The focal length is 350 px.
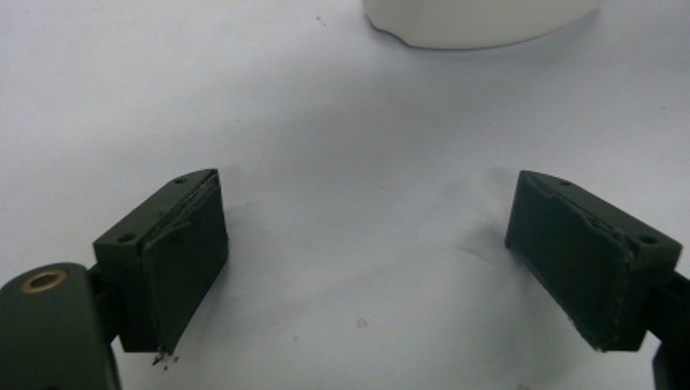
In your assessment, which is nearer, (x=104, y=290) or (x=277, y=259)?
(x=104, y=290)

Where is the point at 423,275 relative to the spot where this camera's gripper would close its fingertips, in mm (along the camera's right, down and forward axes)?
(12, 21, -12)

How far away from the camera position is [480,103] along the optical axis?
12.5 centimetres

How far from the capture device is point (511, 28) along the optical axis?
0.139m

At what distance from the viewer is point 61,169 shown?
11.2 centimetres

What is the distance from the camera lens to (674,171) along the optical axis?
114 millimetres

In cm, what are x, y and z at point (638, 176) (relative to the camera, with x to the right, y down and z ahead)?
(9.5, -0.6, 11.3)

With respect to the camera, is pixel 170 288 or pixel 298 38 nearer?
pixel 170 288

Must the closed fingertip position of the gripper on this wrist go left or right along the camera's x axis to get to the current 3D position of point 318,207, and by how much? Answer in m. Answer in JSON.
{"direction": "left", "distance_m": 0.018}

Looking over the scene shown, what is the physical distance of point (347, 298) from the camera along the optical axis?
9.7 cm

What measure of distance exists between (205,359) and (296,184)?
0.054 metres

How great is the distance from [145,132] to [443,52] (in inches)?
4.37

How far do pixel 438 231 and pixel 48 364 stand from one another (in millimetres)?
90

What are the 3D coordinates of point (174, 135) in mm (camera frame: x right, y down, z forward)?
(-57, -20, 118)

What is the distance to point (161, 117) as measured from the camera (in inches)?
4.76

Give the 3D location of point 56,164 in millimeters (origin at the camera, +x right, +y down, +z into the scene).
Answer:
(-93, -10, 113)

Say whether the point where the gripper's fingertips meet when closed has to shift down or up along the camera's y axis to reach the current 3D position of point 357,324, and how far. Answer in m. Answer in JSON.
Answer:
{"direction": "down", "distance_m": 0.033}

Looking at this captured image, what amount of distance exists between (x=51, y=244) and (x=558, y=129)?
16.5 cm

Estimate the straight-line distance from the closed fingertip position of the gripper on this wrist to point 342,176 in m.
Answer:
0.013

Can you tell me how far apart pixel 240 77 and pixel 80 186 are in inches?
2.48

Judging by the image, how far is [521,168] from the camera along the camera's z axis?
0.376 ft

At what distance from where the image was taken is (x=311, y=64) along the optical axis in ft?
0.431

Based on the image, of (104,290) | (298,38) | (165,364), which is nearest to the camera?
(104,290)

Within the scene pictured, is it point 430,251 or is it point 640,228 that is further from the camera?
point 430,251

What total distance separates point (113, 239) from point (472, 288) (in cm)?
8.7

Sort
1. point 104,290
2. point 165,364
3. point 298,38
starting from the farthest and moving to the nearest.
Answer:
point 298,38 → point 165,364 → point 104,290

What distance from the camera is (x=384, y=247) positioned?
0.338 ft
